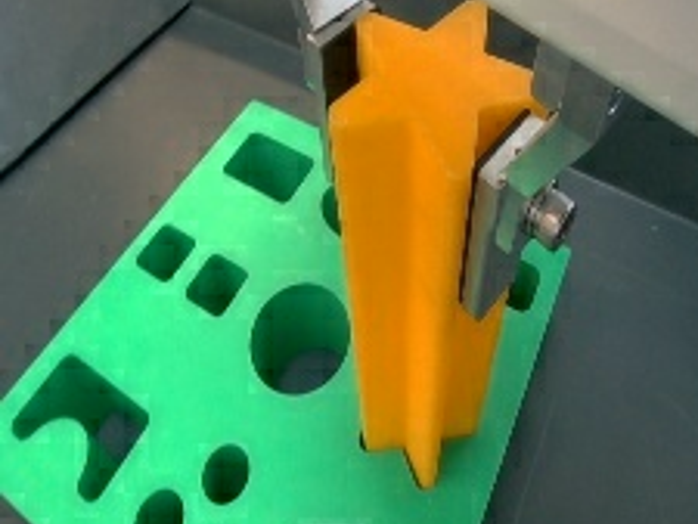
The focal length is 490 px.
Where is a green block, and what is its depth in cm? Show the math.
Pixel: (165, 444)
Endpoints: (69, 322), (478, 522)
Span in the image = √((478 - 69)² + (522 - 322)²) = 455 px
Real span ≈ 23.1 cm
Distance from the camera = focal length × real span / span in the image = 490 × 23.1 / 455 = 24.9 cm
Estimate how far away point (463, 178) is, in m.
0.107
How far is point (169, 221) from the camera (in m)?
0.294
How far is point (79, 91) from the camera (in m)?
0.419
